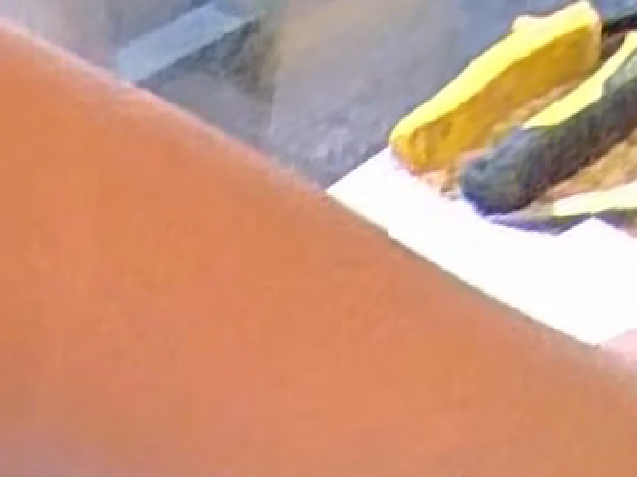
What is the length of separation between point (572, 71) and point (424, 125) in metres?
0.07

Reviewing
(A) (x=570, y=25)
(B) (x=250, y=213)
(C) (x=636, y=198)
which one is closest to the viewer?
(B) (x=250, y=213)

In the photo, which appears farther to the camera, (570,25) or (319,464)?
(570,25)

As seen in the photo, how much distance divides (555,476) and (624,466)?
15 mm

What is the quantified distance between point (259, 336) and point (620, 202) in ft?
0.84

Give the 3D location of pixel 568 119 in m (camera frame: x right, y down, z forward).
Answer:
(0.083, -0.040, 0.513)

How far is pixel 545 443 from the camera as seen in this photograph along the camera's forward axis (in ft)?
0.95

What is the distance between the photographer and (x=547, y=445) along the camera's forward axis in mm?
290

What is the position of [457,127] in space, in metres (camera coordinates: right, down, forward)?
(0.047, -0.038, 0.524)

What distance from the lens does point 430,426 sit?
0.924 feet

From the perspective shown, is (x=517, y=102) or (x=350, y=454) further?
(x=517, y=102)

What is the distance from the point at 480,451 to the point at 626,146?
268 mm

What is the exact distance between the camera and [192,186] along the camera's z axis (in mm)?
249

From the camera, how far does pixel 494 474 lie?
0.29 meters

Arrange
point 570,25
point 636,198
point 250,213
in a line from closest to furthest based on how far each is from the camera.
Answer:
point 250,213 → point 636,198 → point 570,25

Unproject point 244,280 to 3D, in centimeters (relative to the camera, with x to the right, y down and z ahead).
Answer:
(-1.3, 0.7, 26.1)

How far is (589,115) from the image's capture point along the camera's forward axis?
1.709ft

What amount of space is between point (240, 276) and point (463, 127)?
276 mm

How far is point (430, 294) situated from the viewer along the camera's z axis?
28.3 cm

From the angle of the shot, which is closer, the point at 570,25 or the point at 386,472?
the point at 386,472

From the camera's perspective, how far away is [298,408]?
0.895 ft

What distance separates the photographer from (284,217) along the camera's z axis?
0.862 ft
